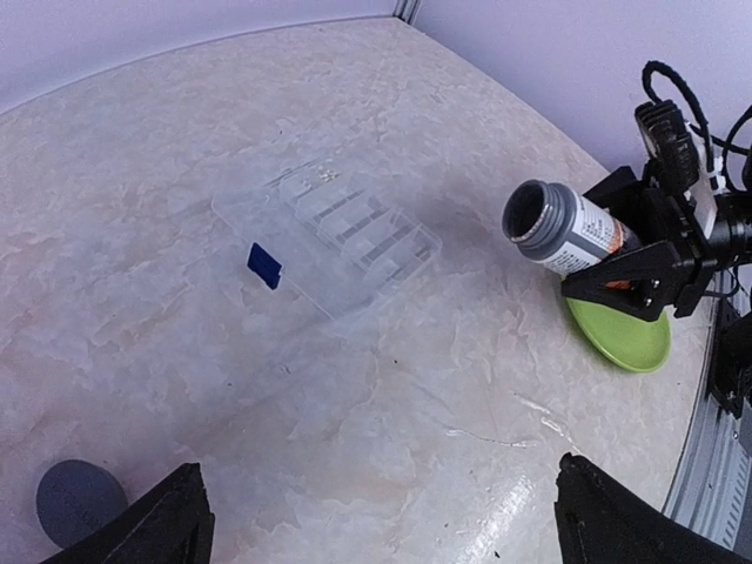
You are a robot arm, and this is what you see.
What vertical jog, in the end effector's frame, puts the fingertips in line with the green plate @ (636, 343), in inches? 4.7 in down
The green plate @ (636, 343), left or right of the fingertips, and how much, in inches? 9.9 in right
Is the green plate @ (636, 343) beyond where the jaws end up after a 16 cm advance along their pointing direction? yep
